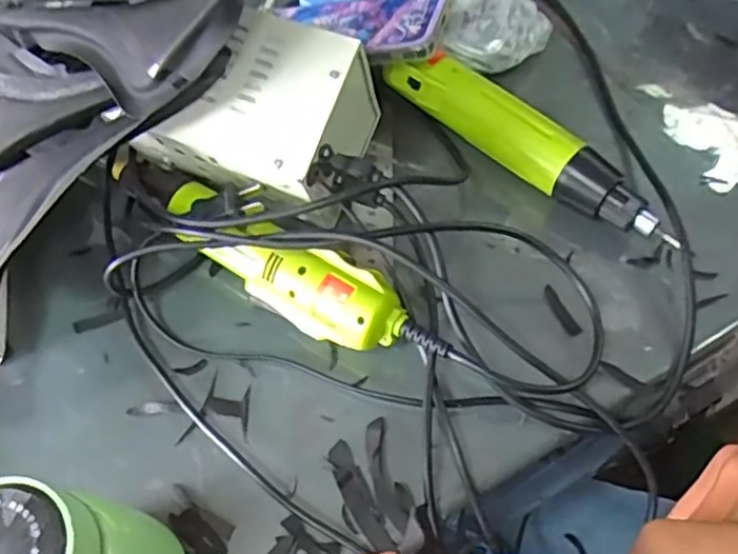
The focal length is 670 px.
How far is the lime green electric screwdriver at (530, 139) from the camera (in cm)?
45.8
